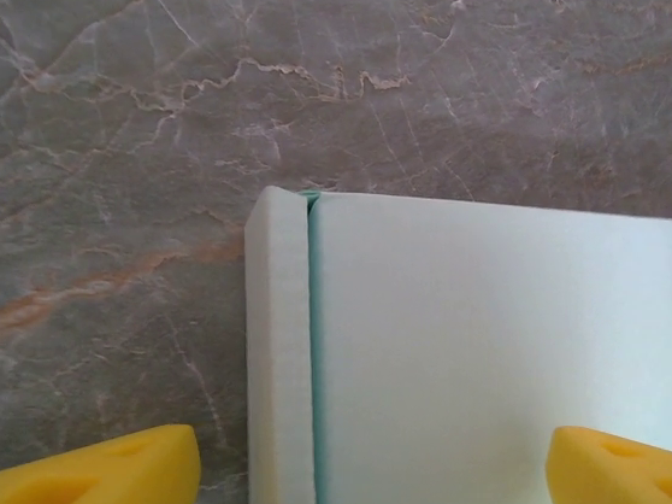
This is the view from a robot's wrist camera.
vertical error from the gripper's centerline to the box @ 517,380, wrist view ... up 0.9 cm
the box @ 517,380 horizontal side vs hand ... right
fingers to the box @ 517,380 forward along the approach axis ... 1.0 cm
